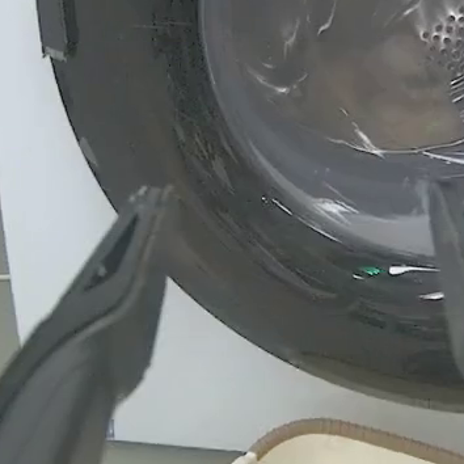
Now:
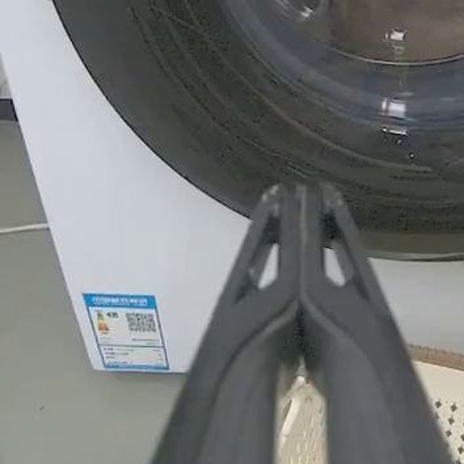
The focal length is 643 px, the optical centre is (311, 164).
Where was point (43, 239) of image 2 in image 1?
[1, 290]
